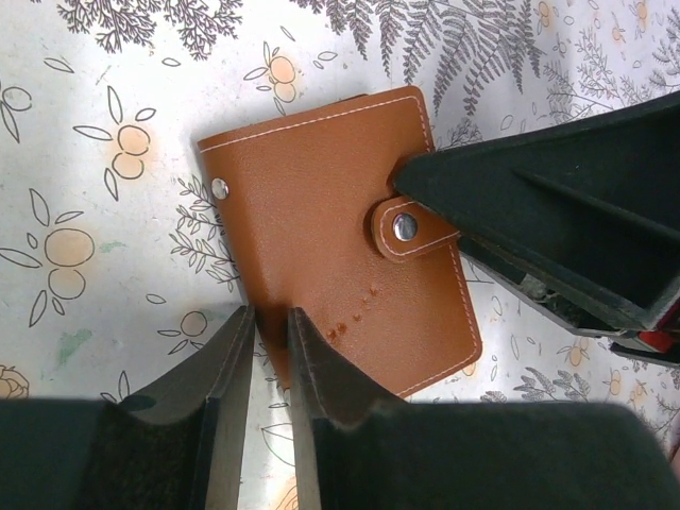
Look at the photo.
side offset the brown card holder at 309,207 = right by 13 mm
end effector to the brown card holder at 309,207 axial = 26 mm
